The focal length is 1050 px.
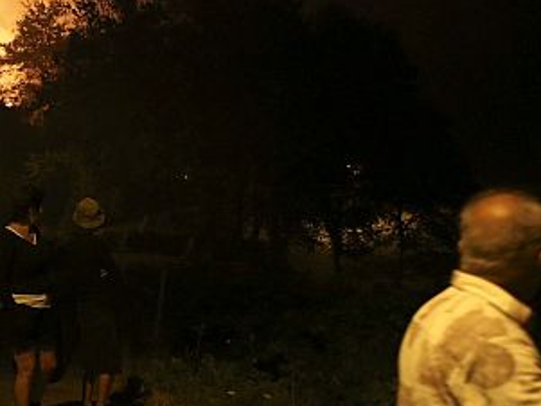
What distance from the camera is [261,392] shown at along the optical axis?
308 inches

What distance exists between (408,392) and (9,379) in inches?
300

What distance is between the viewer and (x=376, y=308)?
8.82m

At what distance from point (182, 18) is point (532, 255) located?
64.1 ft

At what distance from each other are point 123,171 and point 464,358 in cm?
1975

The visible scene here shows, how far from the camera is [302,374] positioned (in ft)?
25.9

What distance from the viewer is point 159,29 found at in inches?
850

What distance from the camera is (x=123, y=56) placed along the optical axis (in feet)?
71.0

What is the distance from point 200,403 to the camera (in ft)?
25.7

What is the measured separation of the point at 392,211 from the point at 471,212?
71.2ft

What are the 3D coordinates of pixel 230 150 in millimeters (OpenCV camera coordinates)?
(-788, -1047, 20836)

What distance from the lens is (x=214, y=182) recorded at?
21110 millimetres

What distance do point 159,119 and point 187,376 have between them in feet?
43.3

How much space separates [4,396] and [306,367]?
8.62 ft

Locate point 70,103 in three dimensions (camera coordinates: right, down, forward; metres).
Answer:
(-4.38, -2.20, 22.79)

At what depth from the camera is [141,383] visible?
905cm

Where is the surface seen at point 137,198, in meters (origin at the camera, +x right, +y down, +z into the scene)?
(-2.83, -0.09, 22.34)

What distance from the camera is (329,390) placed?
7.48 metres
